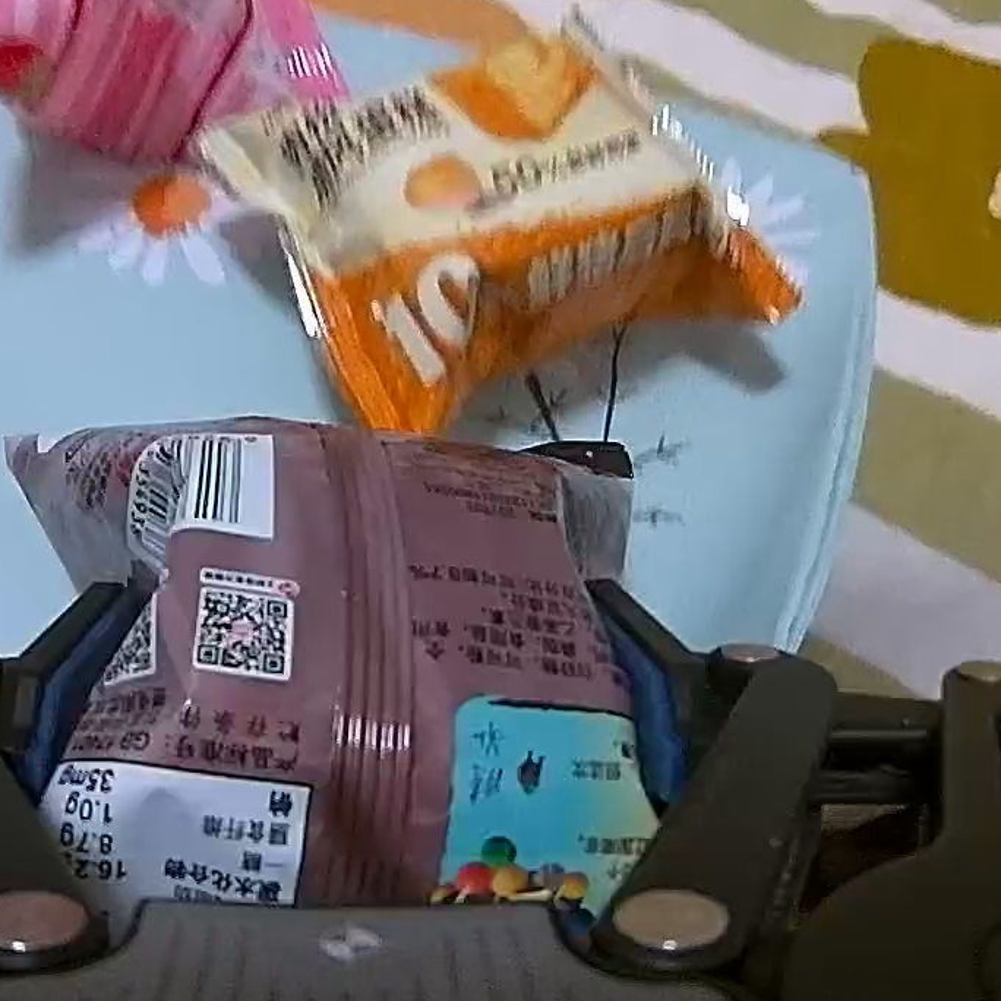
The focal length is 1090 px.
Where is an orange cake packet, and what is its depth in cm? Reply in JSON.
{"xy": [479, 221], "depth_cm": 22.0}
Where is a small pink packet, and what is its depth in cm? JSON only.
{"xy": [129, 9], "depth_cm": 25.3}
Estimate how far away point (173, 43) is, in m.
0.263
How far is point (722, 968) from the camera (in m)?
0.054
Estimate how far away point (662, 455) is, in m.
0.251
